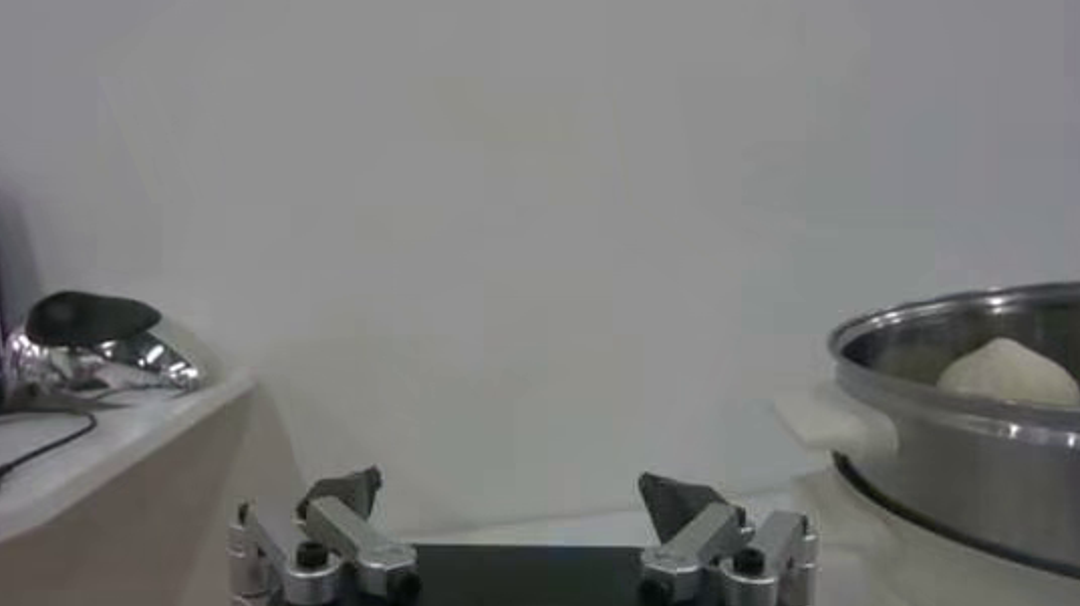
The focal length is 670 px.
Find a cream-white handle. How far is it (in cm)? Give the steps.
Location: (835, 425)
Opposite edges: (777, 409), (894, 428)
Span in pixels = sqrt((894 - 777)^2 + (428 - 409)^2) = 119 px
True span: about 6.1 cm
Depth = focal length * true span / span in pixels = 670 * 6.1 / 119 = 34.3 cm
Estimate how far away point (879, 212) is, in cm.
64.5
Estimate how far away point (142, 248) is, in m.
0.700
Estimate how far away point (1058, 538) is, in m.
0.280
